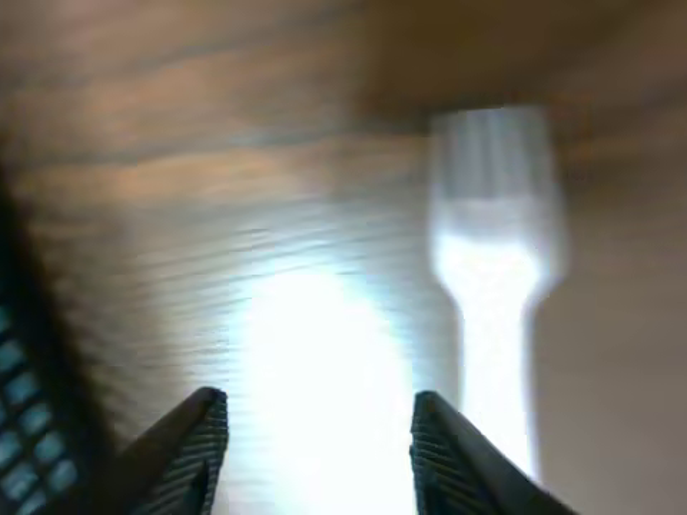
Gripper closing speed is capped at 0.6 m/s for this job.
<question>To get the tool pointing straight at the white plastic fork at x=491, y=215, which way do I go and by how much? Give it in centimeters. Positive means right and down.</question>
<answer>5.1, -2.6</answer>
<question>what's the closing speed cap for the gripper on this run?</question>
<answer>0.6 m/s</answer>
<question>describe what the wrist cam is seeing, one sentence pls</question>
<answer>A blurry close-up of a white fork lying on a brown wood-grain surface, with two dark gripper fingers at the bottom, a bright glare between them and a dark mesh-like object at the left edge.</answer>
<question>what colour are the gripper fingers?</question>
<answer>The gripper fingers are black.</answer>
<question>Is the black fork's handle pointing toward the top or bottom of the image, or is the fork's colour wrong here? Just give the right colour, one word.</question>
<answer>White</answer>
